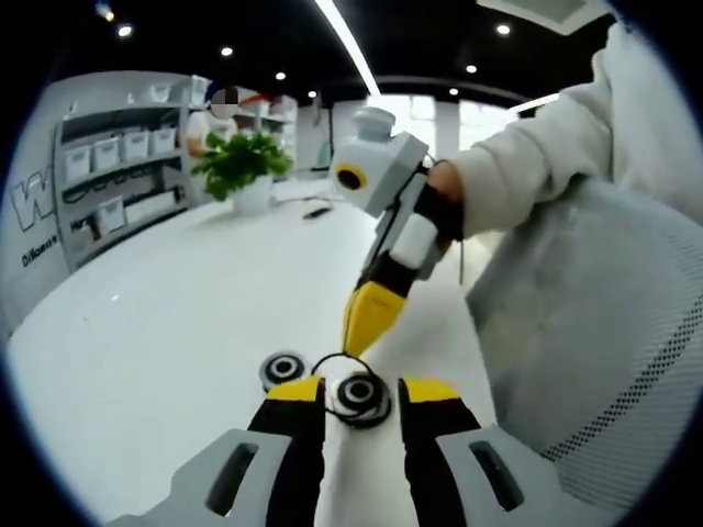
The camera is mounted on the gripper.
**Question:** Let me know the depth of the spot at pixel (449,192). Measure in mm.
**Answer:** about 178 mm

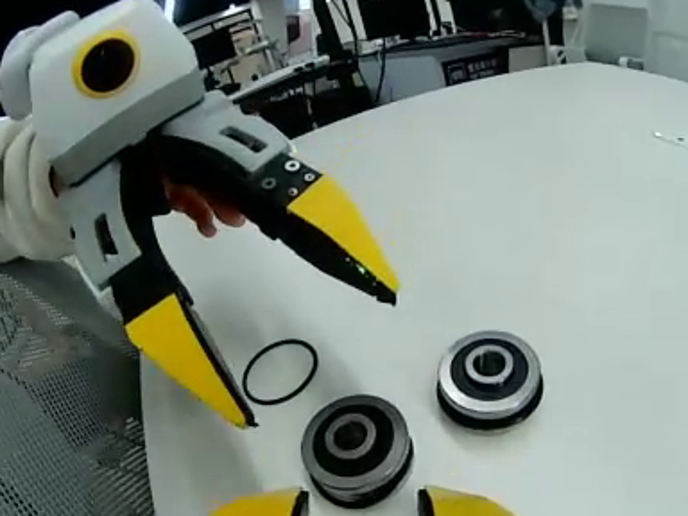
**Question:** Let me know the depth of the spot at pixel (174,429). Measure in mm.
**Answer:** about 176 mm

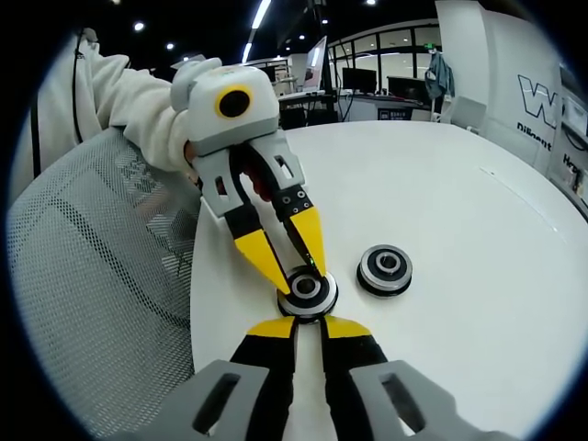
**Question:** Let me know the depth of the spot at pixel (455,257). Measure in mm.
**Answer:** about 147 mm

